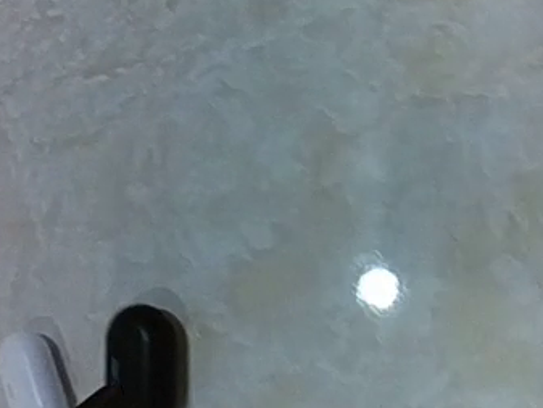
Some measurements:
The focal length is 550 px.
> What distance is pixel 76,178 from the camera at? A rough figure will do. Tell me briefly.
The distance from the camera to pixel 76,178 is 33 centimetres.
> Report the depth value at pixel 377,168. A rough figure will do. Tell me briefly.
The camera is separated from pixel 377,168 by 26 centimetres.
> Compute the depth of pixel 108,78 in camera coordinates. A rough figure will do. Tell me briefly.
The z-distance from the camera to pixel 108,78 is 35 centimetres.
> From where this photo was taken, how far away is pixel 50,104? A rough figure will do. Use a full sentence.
The distance between the camera and pixel 50,104 comes out to 36 centimetres.
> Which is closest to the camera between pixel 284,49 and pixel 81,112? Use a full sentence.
Of pixel 284,49 and pixel 81,112, the camera is closer to pixel 284,49.
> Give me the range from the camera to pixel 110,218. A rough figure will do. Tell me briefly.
The picture puts pixel 110,218 at a depth of 32 centimetres.
